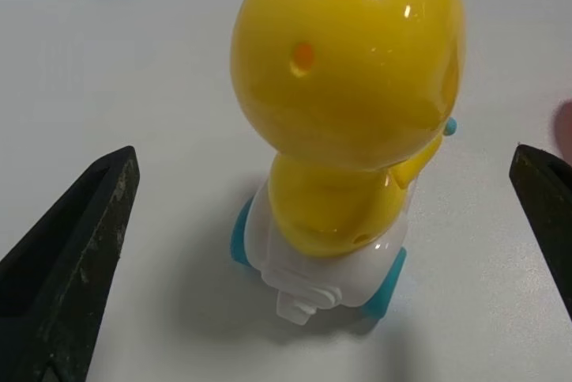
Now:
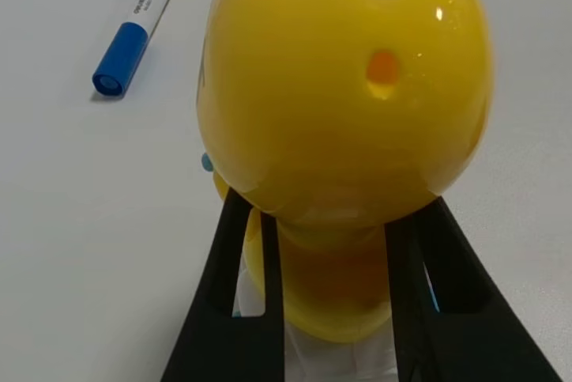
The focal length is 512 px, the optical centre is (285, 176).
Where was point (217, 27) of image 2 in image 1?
moved
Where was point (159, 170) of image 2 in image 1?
[143, 52]
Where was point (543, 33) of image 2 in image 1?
out of view
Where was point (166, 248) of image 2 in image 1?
[147, 117]
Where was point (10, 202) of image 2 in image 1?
[4, 76]
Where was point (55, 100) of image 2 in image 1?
out of view
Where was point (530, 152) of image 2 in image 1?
[480, 46]
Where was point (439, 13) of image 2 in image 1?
moved
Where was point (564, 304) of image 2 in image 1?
[492, 169]
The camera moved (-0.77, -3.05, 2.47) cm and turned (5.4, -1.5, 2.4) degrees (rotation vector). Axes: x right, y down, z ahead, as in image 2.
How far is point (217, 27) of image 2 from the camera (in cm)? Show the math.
Same point in image 1: it moved, so can't triangulate
Estimated depth ~ 8.5 cm
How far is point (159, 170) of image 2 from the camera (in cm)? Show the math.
Same point in image 1: (143, 52)
Lens distortion: small
Without the rotation = (143, 52) rotated by (-5.4, 1.5, -2.4) degrees = (156, 108)
Parallax in y = 108 - 170 = -62 px
Pixels from centre = 108 - 176 = -68 px
Depth = (focal length * move down - pixels from centre * move ahead) / parallax = (512 * (-3.05) - (-68) * 2.47) / (-62) = (-1561.6 - (-167.96)) / (-62) = -1393.64 / (-62) = 22.5 cm
